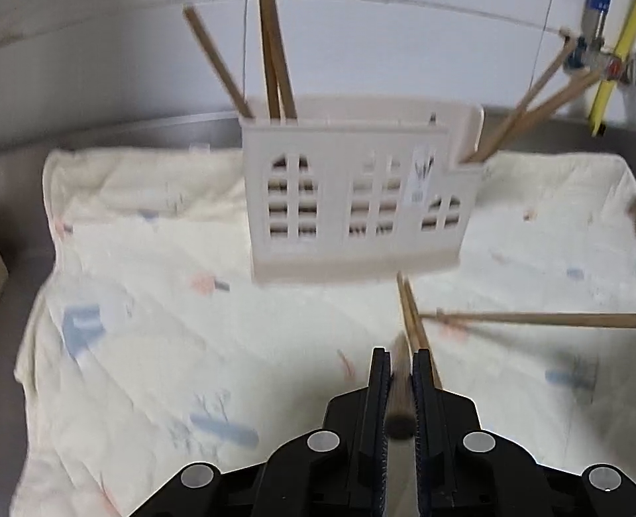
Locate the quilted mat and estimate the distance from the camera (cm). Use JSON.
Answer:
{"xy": [167, 334], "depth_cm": 29.7}

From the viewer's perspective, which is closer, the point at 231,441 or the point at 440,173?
the point at 231,441

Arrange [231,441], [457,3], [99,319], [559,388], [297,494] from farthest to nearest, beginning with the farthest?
1. [457,3]
2. [99,319]
3. [559,388]
4. [231,441]
5. [297,494]

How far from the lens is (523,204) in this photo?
0.445 meters

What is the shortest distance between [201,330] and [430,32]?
0.351 metres

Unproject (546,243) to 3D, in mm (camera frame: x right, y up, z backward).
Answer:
(250, 17, -399)

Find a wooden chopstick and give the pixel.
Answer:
[399,400]

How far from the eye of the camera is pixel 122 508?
18.9 cm

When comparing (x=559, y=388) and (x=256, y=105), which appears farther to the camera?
(x=256, y=105)

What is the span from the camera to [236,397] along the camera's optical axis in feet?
0.850

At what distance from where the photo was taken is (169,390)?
0.849ft

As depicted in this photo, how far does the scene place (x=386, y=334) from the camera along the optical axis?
30.4 cm

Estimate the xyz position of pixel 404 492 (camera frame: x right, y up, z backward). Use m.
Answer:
(0.044, -0.137, -0.206)

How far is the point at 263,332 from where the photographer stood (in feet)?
1.000

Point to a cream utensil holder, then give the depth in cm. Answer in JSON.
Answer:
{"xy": [356, 205], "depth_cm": 30.3}

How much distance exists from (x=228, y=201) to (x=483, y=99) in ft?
0.995

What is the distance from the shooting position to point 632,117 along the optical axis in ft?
1.504

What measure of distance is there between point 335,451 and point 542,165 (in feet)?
1.582

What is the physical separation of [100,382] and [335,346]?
18.0 centimetres

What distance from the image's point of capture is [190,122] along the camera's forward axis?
0.349 m
